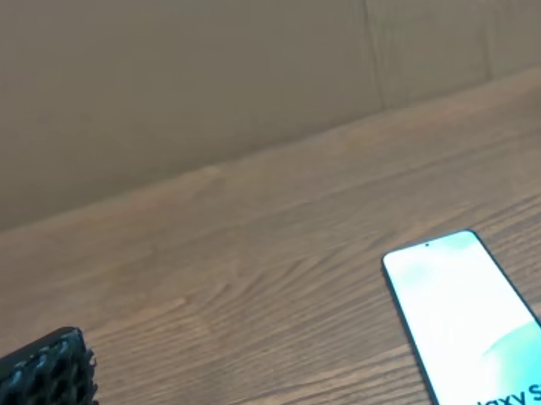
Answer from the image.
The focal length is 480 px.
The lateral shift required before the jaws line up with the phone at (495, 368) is 0.10 metres right.
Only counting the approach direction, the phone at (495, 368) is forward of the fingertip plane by 0.12 metres.
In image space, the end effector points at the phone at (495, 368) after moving down.
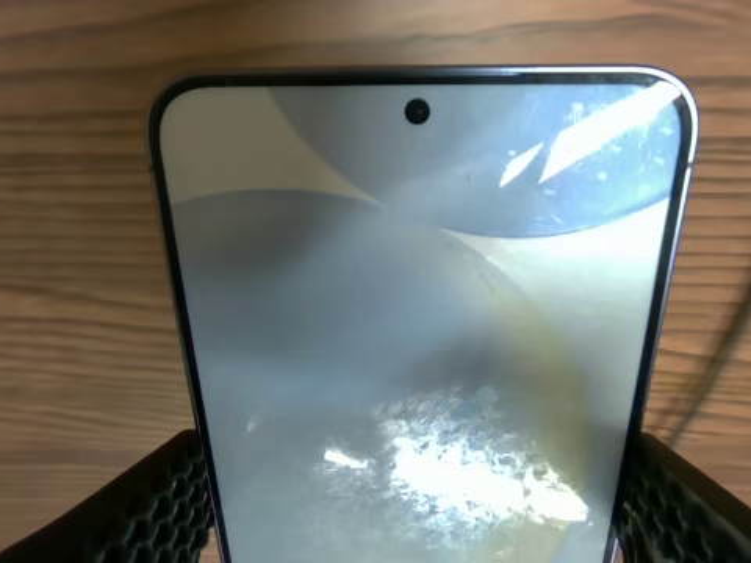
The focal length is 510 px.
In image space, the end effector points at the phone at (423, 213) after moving up.
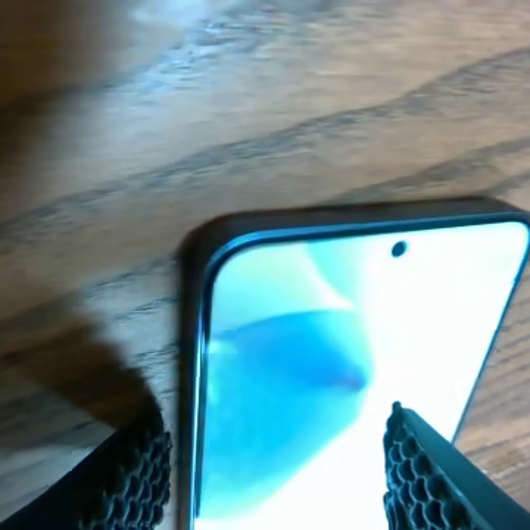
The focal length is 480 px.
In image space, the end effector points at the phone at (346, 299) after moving up.
